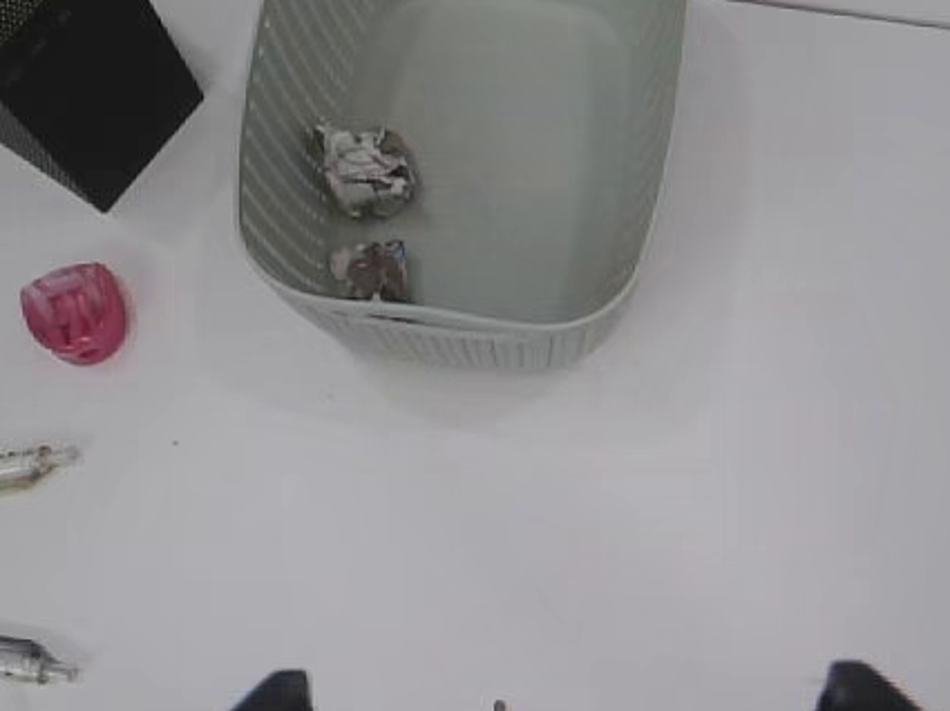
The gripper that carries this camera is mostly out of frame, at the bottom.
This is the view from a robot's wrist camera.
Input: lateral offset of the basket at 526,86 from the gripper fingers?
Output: 0.007 meters to the left
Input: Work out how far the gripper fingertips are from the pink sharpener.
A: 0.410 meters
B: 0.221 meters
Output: A
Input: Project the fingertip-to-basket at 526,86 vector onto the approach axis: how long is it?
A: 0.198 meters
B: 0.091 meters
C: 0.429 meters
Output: C
